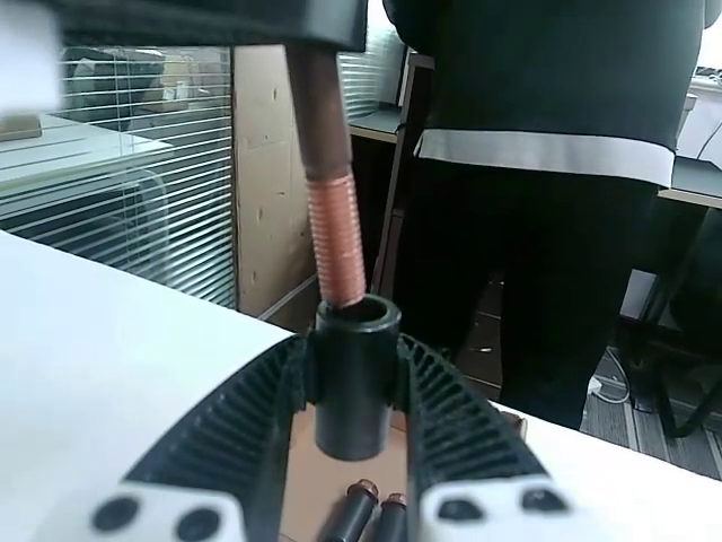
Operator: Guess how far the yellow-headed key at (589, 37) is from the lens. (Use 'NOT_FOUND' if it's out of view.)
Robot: NOT_FOUND
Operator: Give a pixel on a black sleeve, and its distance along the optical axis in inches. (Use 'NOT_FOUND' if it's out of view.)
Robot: (357, 390), 5.1 inches
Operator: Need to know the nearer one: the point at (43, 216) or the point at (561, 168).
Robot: the point at (561, 168)
